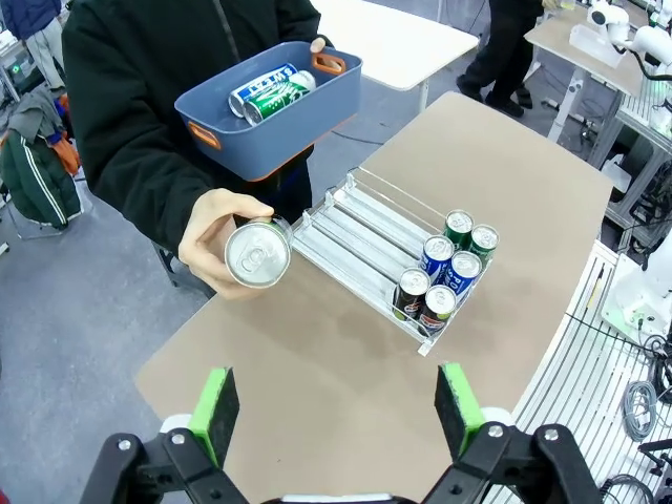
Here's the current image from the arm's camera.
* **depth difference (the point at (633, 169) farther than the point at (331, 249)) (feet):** 3.2
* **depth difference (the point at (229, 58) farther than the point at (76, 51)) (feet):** 0.5
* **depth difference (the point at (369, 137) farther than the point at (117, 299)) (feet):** 1.9
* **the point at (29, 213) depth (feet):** 5.4
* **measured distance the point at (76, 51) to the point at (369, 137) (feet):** 6.5
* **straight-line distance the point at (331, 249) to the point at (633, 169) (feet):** 7.0
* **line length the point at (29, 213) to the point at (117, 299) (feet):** 2.6
